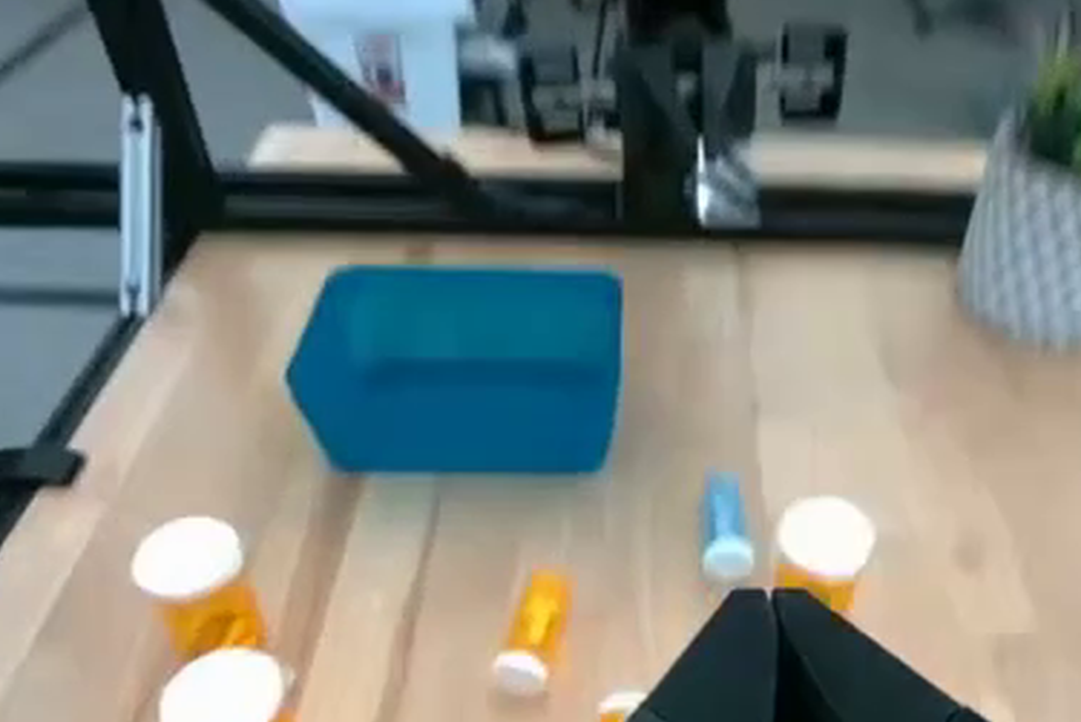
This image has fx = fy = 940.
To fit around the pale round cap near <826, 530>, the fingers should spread 4.3cm.
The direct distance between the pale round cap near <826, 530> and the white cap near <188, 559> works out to 29.1cm.
